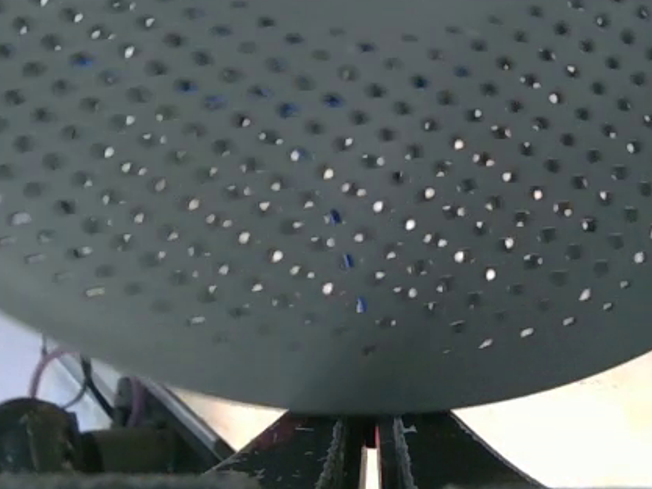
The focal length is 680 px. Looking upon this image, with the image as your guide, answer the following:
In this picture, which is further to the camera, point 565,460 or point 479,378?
point 565,460

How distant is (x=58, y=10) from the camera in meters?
0.095

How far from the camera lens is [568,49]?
0.096 meters

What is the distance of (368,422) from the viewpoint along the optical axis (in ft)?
0.325

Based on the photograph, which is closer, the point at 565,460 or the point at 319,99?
the point at 319,99

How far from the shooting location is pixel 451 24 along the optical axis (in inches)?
3.79

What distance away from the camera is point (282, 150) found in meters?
0.095

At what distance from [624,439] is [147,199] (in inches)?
9.34

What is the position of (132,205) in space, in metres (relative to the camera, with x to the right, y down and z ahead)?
(-0.026, -0.005, 0.095)

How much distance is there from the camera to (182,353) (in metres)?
0.096

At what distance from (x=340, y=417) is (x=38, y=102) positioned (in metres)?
0.060

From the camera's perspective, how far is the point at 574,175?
96mm

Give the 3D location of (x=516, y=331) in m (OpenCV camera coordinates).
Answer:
(0.028, 0.013, 0.096)

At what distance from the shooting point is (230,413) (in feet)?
1.604

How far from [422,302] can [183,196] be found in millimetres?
36

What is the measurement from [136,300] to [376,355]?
0.111 ft

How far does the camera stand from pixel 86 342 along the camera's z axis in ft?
0.317

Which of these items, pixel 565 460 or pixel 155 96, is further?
pixel 565 460

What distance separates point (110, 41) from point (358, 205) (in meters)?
0.040

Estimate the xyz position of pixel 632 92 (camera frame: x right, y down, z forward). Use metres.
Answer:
(0.046, -0.023, 0.097)

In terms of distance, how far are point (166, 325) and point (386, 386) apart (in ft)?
0.105
